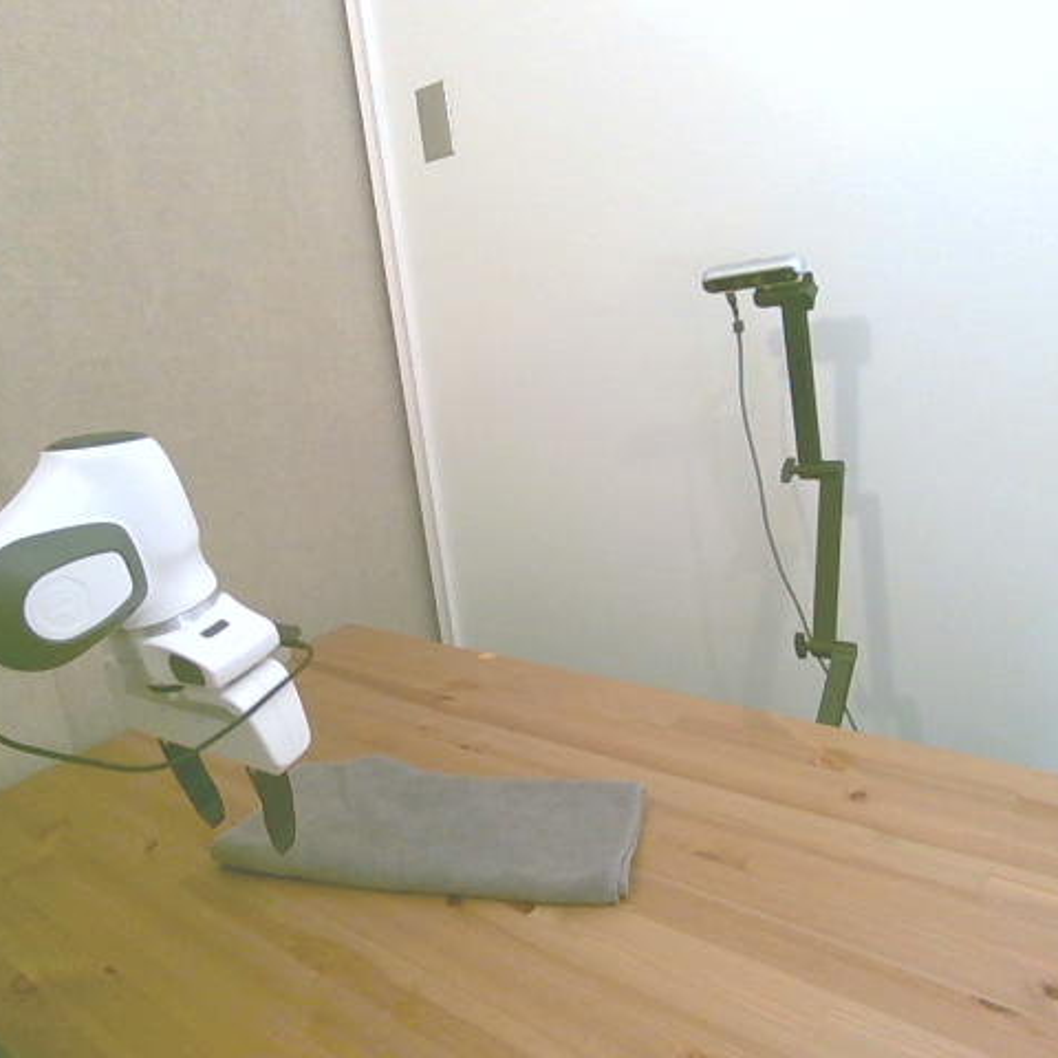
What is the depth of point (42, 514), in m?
0.545
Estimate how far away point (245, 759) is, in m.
0.637
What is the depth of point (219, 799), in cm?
74.5
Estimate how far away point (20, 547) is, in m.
0.522
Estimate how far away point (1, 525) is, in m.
0.541
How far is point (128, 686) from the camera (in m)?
0.705
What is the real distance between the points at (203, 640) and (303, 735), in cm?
9.8
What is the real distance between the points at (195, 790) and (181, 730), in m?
0.077
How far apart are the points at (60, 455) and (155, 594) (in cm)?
11.0
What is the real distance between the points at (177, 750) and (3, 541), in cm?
25.8
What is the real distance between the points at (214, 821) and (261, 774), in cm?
12.9
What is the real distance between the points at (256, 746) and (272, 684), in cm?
4.6
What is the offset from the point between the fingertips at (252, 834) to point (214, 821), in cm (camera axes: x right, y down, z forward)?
-3.7, -0.5, 1.8
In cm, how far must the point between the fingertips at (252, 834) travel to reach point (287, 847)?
4.8
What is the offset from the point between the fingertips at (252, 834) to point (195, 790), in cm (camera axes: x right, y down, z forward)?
-4.8, -3.6, 0.1
